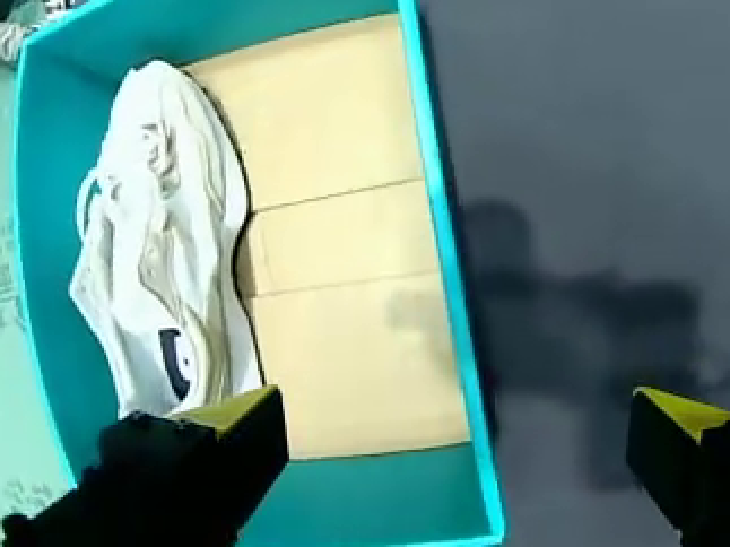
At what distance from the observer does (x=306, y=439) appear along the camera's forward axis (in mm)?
386

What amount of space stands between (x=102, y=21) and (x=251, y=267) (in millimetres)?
228

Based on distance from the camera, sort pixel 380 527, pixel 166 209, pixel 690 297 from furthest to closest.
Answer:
pixel 690 297 > pixel 166 209 > pixel 380 527

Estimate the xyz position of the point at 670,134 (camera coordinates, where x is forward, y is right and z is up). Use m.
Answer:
(0.322, 0.247, 0.113)

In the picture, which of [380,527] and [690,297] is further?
[690,297]

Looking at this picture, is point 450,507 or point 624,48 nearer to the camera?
point 450,507

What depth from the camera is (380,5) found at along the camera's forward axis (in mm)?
333

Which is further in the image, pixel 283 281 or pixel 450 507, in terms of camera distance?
pixel 283 281

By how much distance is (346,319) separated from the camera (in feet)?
1.22

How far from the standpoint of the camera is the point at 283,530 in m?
0.29

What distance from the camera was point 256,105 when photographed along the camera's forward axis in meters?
0.37

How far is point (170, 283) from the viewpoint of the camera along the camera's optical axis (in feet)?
0.96

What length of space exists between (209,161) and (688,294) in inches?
15.41

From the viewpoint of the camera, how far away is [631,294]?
338 mm

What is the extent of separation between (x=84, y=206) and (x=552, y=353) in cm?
36.8

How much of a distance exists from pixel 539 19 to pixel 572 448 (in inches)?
14.32

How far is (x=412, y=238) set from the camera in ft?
1.17

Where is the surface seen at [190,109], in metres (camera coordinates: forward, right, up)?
(0.326, -0.135, 0.115)

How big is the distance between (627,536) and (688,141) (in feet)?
1.21

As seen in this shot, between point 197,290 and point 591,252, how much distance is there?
291 millimetres

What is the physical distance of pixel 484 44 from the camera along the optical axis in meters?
0.35

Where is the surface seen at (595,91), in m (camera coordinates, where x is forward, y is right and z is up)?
(0.332, 0.181, 0.147)

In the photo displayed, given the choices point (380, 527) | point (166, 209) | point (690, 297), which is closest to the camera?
point (380, 527)
